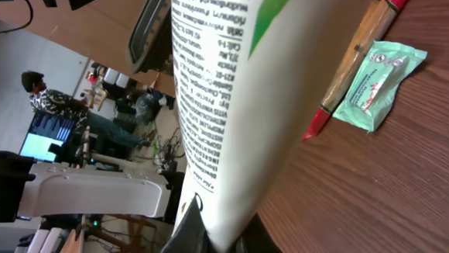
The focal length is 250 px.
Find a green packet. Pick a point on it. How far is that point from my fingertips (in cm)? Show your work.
Where the fingertips would meet: at (221, 204), depth ≈ 9.5 cm
Green packet: at (392, 58), depth ≈ 33.3 cm
Ahead = object depth - fingertip depth = 33.3 - 9.5 = 23.8 cm
Right of the fingertips ≈ 22.9 cm
Down from the fingertips ≈ -10.6 cm
Total distance = sqrt(ahead^2 + right^2 + down^2) = sqrt(23.8^2 + 22.9^2 + (-10.6)^2) = 34.7 cm
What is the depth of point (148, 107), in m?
3.408
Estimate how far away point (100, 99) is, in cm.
342.9
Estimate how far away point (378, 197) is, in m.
0.318
